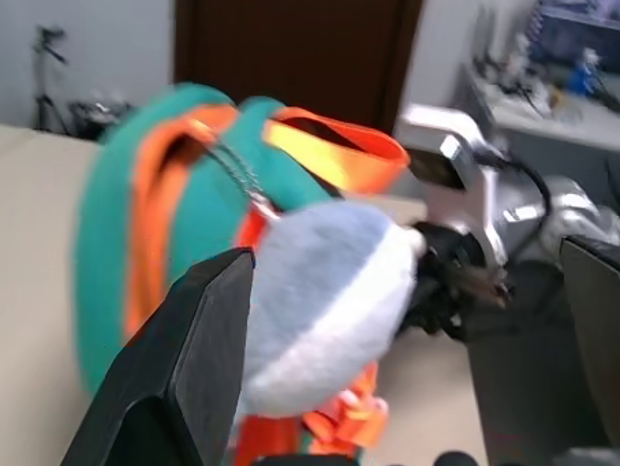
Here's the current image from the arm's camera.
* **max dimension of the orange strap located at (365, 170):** 0.072 m
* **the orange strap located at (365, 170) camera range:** 0.276 m
